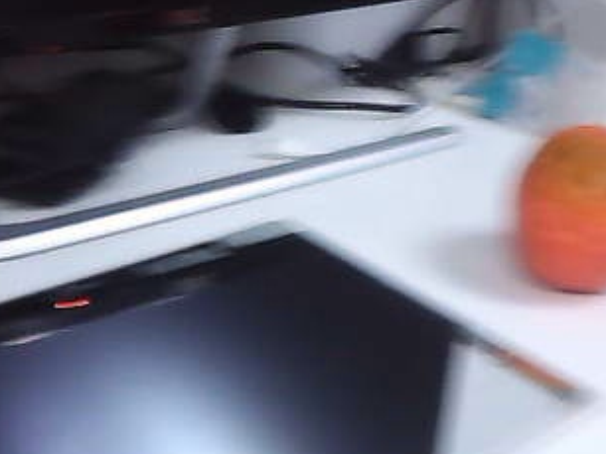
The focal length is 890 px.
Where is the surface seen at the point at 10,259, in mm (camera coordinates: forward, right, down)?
(430, -137, 16)

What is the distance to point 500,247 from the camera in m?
0.45

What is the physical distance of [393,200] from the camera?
500 mm

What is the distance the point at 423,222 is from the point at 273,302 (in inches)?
4.64

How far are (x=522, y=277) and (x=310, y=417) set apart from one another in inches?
5.86

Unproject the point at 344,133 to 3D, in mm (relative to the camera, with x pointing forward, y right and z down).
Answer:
(594, 28, -62)

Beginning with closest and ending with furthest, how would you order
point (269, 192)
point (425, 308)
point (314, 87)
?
1. point (425, 308)
2. point (269, 192)
3. point (314, 87)

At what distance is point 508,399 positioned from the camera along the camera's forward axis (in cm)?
32.7

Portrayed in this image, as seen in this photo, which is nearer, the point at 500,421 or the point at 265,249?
the point at 500,421

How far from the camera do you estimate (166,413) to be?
31.7cm

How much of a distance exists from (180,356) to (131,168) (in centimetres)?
20.3

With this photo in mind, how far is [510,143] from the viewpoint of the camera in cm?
58.5

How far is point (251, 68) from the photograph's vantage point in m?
0.70

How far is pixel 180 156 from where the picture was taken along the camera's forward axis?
547 mm

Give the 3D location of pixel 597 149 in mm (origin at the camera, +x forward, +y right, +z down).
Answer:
(383, 127, -34)

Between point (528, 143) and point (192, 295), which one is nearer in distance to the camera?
point (192, 295)

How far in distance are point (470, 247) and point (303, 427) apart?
16.9 cm

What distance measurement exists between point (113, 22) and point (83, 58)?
0.447 ft

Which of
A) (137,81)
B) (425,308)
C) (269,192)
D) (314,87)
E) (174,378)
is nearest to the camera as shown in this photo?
(174,378)

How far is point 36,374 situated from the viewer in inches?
13.35

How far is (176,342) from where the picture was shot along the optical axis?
36.0 cm

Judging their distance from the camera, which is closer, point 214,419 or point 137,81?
point 214,419

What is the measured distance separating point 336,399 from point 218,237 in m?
0.15
